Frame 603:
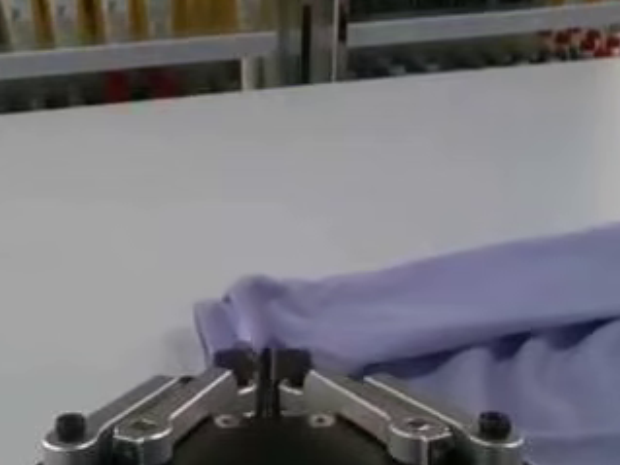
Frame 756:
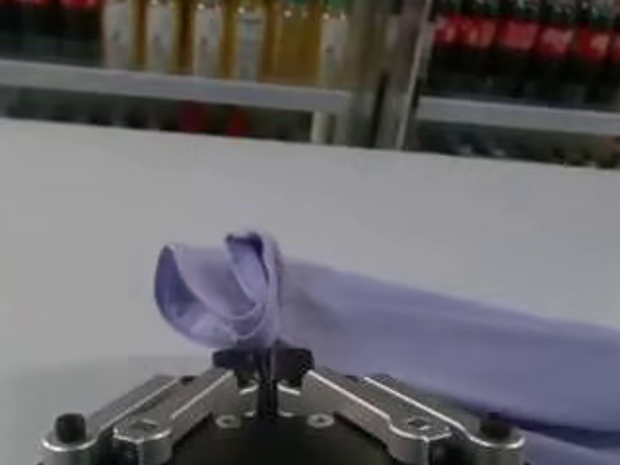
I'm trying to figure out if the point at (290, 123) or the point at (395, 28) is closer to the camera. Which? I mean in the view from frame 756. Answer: The point at (395, 28).
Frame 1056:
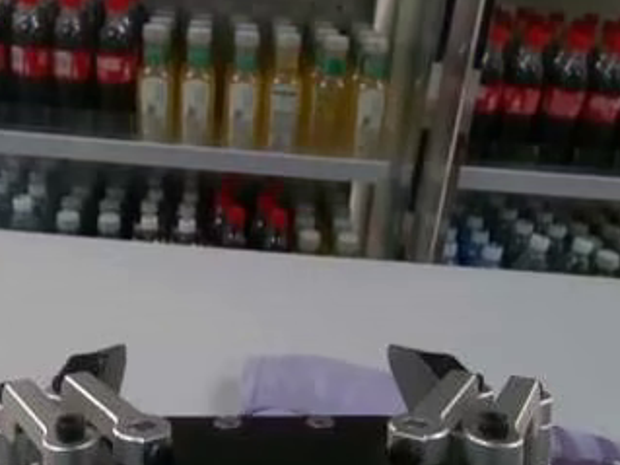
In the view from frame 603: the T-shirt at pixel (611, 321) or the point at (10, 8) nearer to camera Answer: The T-shirt at pixel (611, 321).
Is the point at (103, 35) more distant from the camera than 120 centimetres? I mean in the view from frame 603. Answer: No.
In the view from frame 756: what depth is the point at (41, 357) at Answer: 28.6 centimetres.
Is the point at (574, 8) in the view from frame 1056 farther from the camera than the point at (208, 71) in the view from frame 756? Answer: Yes.
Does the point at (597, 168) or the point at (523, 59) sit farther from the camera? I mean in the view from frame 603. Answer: The point at (523, 59).
